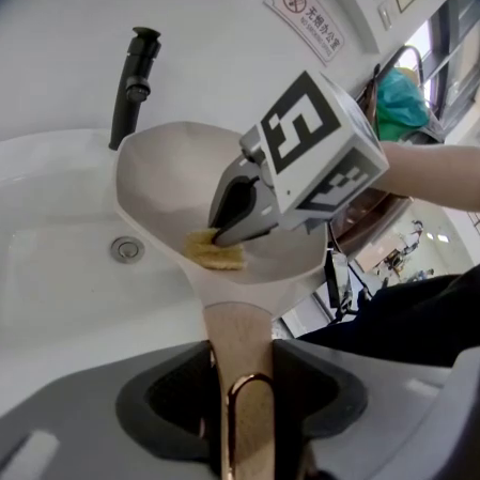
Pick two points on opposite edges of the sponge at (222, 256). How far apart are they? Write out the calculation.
True span ≈ 8.3 cm
Opposite edges: (188, 235), (242, 268)
Span in pixels = √((242 − 188)² + (268 − 235)²) = 63 px
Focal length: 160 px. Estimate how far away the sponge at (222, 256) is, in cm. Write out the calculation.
Depth = focal length × true span / span in pixels = 160 × 8.3 / 63 = 21.1 cm
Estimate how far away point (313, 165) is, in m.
0.07
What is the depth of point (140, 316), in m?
0.22
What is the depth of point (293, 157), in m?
0.08
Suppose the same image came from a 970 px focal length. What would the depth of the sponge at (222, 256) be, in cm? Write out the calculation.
Depth = focal length × true span / span in pixels = 970 × 8.3 / 63 = 127.8 cm
